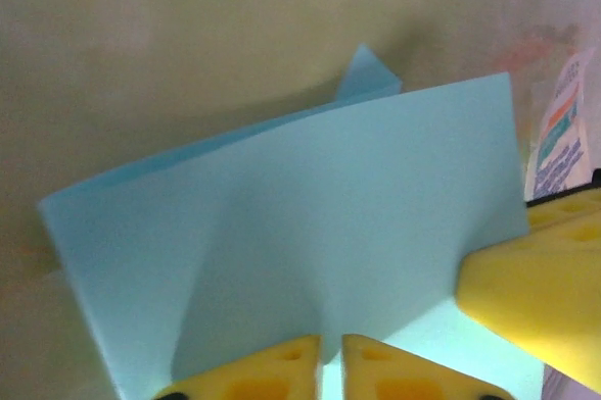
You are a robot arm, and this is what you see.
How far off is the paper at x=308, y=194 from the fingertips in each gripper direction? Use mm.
5 mm left, then 35 mm up, then 2 mm forward.
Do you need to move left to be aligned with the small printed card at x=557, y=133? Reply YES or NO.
NO.
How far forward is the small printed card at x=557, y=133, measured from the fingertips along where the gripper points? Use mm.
151 mm.
